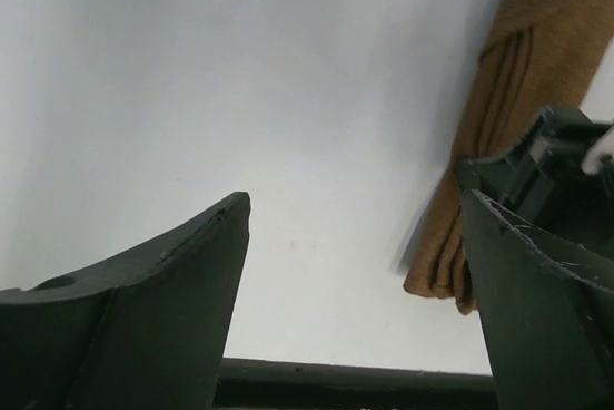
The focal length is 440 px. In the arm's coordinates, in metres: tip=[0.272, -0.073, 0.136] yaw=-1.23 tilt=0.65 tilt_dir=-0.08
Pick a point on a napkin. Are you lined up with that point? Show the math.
Napkin: pixel (535, 56)
Where the gripper would land if lowered straight down: (291, 116)
Gap right in the picture: about 0.157 m
Gap up in the picture: about 0.031 m
Picture right, in the arm's axes = (cos(yaw), sin(yaw)) = (cos(-1.23), sin(-1.23)) = (0.334, -0.942)
Picture up, in the arm's axes = (-sin(yaw), cos(yaw)) = (0.942, 0.334)
Move = gap right * picture right + gap up * picture up = 0.157 * (0.334, -0.942) + 0.031 * (0.942, 0.334) = (0.082, -0.138) m
Target = tip + move = (0.272, -0.073) + (0.082, -0.138) = (0.354, -0.211) m
Distance to move = sqrt(0.082^2 + (-0.138)^2) = 0.161 m
Lined up (within 0.02 m)? 0.161 >= 0.02, so no
